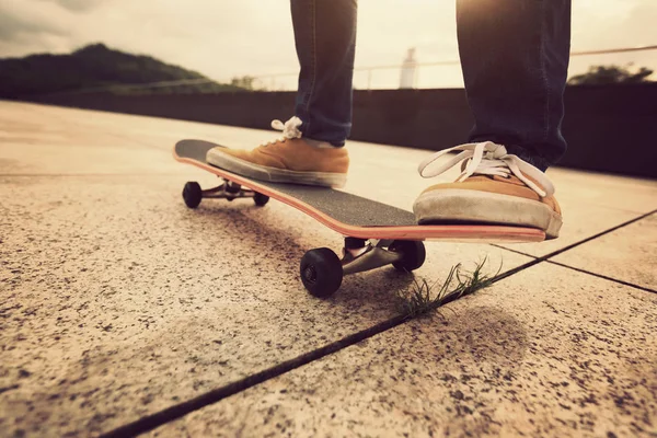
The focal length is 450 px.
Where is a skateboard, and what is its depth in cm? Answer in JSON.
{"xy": [347, 219], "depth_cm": 64.7}
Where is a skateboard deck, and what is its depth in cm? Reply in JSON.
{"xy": [354, 209], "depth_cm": 73.5}
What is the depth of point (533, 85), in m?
0.611
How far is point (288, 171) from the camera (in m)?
0.892
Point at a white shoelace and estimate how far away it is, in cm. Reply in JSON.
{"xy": [488, 165], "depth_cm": 63.4}
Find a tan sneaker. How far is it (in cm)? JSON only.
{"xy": [490, 191], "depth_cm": 57.8}
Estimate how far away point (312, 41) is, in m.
0.847
